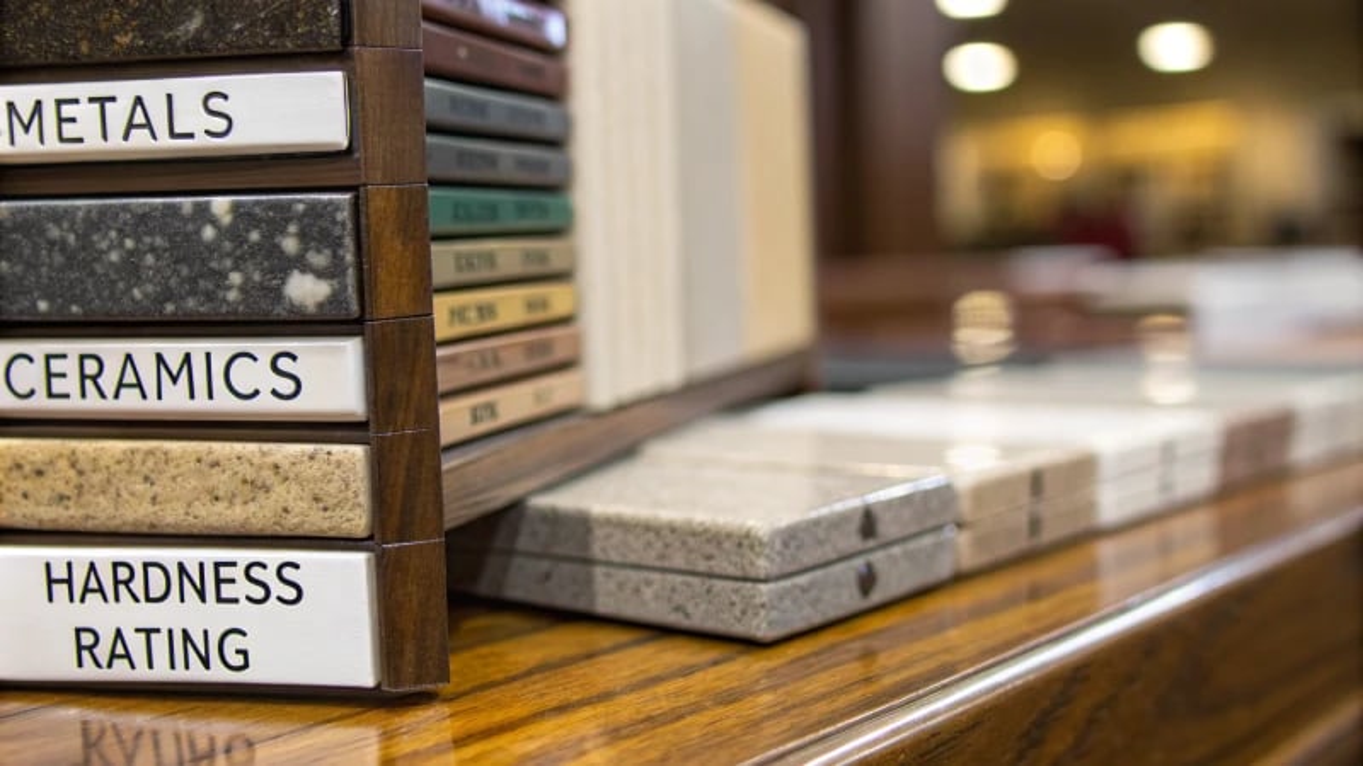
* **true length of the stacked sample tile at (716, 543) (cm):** 11
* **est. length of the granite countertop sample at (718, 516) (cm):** 11
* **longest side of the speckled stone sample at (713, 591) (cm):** 11
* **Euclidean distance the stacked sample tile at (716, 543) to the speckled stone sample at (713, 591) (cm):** 1
